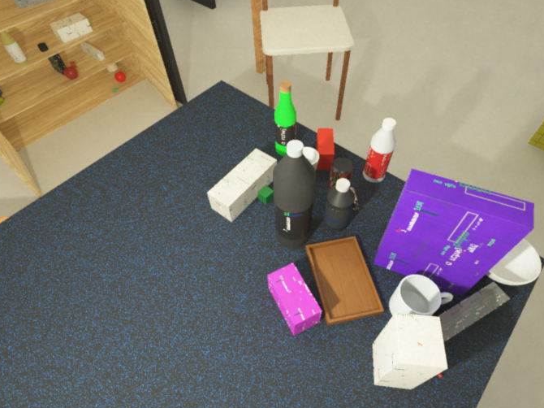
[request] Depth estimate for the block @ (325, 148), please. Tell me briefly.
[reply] Estimated at 98.8 centimeters.
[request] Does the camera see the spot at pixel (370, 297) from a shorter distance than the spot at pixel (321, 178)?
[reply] Yes
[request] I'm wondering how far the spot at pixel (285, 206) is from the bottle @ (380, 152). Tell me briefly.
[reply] Approximately 32.3 centimeters.
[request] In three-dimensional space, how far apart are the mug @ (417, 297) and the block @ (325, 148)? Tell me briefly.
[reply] Around 45.0 centimeters.
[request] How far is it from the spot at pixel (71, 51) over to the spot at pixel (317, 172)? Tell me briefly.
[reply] roughly 200.5 centimeters
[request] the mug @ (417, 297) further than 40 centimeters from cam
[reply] Yes
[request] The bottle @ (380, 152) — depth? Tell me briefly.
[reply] Around 89.6 centimeters.
